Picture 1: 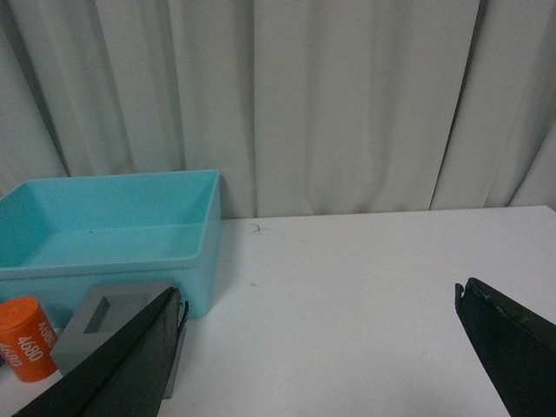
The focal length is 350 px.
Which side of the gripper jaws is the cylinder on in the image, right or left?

left

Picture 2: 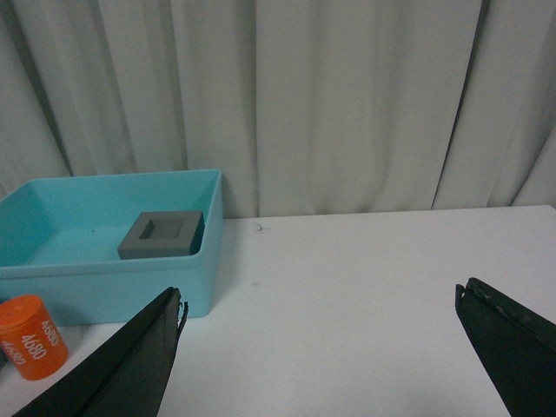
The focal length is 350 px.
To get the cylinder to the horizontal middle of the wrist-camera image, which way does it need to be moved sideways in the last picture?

right

